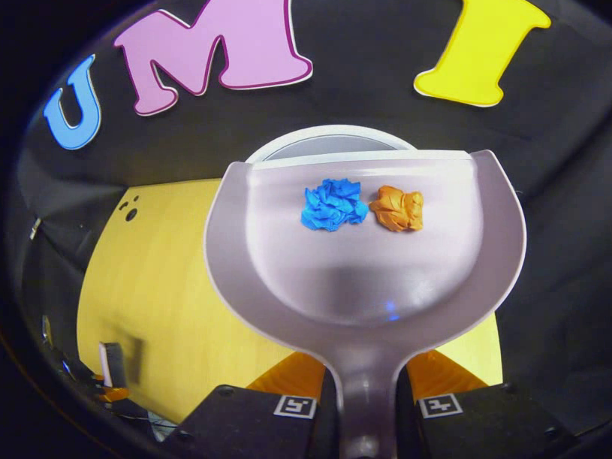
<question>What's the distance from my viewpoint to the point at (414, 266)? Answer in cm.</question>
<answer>That's 14.4 centimeters.</answer>
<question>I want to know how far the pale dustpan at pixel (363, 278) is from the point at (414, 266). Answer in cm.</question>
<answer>Estimated: 3.5 centimeters.</answer>
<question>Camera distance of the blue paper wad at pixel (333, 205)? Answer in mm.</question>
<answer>Its depth is about 163 millimeters.</answer>
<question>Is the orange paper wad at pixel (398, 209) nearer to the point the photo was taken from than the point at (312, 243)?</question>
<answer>Yes</answer>
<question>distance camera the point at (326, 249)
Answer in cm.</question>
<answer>It's about 16.5 centimeters away.</answer>
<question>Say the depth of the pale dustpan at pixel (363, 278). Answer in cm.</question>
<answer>15.1 centimeters or so.</answer>
